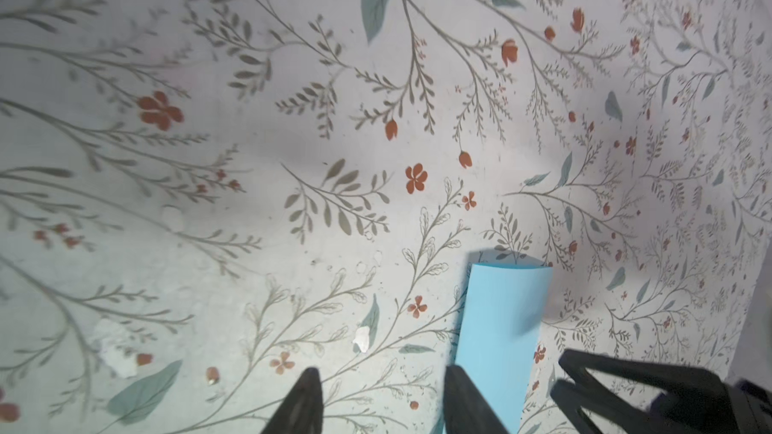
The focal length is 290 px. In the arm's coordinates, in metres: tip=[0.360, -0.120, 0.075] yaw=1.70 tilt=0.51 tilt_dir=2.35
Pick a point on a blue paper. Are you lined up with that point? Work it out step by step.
Blue paper: pixel (505, 302)
Going straight down, the gripper lands at: (328, 293)
Offset right in the image ≈ 0.137 m
Offset up in the image ≈ -0.031 m
Image right, in the arm's axes = (cos(yaw), sin(yaw)) = (cos(1.70), sin(1.70)) = (-0.129, 0.992)
Image up, in the arm's axes = (-sin(yaw), cos(yaw)) = (-0.992, -0.129)
Move = offset right × image right + offset up × image up = 0.137 × (-0.129, 0.992) + (-0.031) × (-0.992, -0.129) = (0.013, 0.140) m
Goal = tip + move = (0.360, -0.120) + (0.013, 0.140) = (0.373, 0.020) m
Length of the move = √(0.013² + 0.140²) = 0.141 m
Lined up (within 0.02 m)? 0.141 ≥ 0.02, so no
